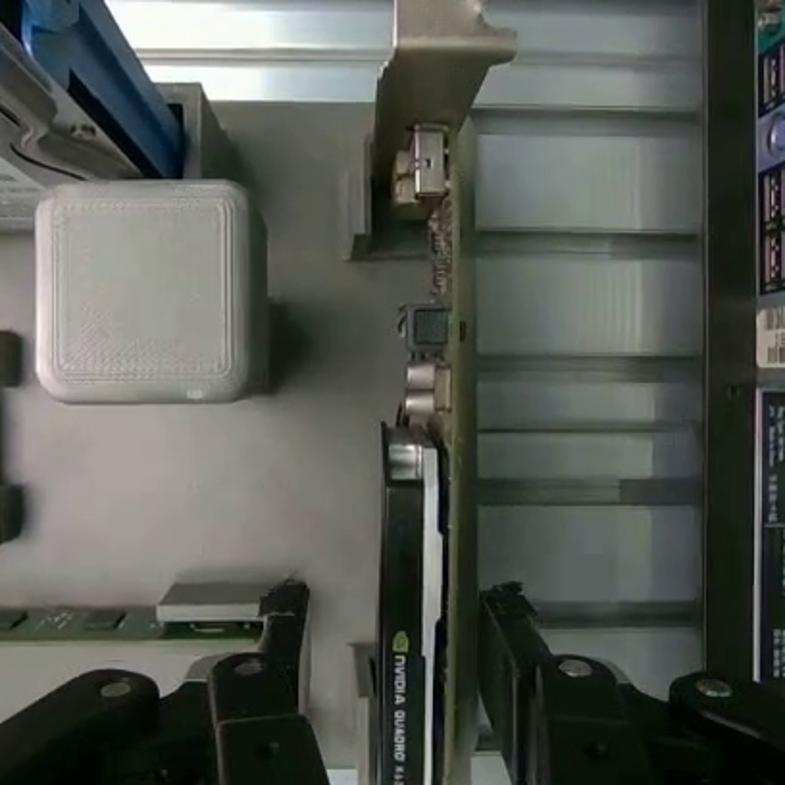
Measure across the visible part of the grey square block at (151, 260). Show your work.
Real span ≈ 2.8 cm
Opposite edges: (151, 181), (151, 403)
Apparent span = 403 − 181 = 222 px
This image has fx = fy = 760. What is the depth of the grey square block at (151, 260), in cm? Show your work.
Distance = focal length × real span ÷ apparent span = 760 × 2.8 ÷ 222 = 9.6 cm
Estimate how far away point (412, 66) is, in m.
0.124
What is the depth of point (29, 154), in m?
0.151
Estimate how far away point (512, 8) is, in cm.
24.3
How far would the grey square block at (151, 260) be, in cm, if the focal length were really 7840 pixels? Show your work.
Distance = focal length × real span ÷ apparent span = 7840 × 2.8 ÷ 222 = 98.9 cm
